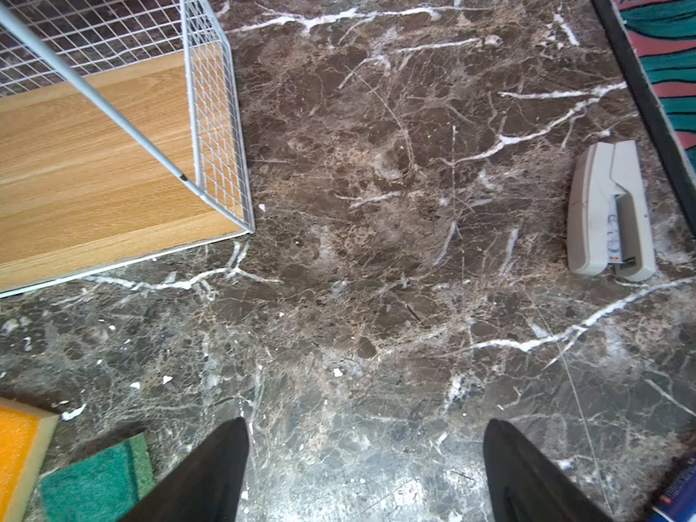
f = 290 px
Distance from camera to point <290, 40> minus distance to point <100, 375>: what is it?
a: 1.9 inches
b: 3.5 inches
a
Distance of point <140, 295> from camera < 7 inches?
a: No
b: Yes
a
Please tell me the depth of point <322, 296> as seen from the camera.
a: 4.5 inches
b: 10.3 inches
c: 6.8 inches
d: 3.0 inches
b
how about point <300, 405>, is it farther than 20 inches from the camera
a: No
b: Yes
a
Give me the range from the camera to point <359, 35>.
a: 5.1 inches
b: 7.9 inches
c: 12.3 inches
c
